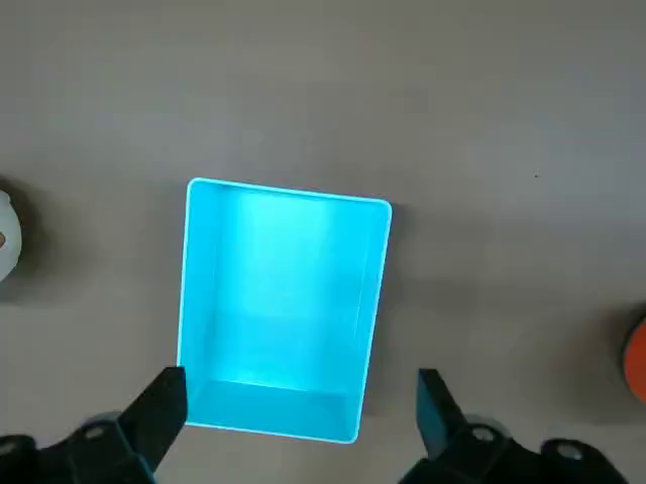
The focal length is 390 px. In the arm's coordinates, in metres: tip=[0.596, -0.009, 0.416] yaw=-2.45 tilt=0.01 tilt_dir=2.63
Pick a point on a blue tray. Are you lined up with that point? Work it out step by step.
Blue tray: pixel (281, 276)
Where the gripper would land: (322, 242)
Gap right in the image ≈ -0.061 m
Gap up in the image ≈ -0.050 m
Image right, in the arm's axes = (cos(yaw), sin(yaw)) = (cos(-2.45), sin(-2.45)) = (-0.770, -0.638)
Image up, in the arm's axes = (-sin(yaw), cos(yaw)) = (0.638, -0.770)
Move = gap right × image right + gap up × image up = -0.061 × (-0.770, -0.638) + (-0.050) × (0.638, -0.770) = (0.015, 0.077) m
Target = tip + move = (0.596, -0.009) + (0.015, 0.077) = (0.611, 0.068) m
Distance to move = √(0.015² + 0.077²) = 0.078 m
Lined up (within 0.02 m)? 0.078 ≥ 0.02, so no
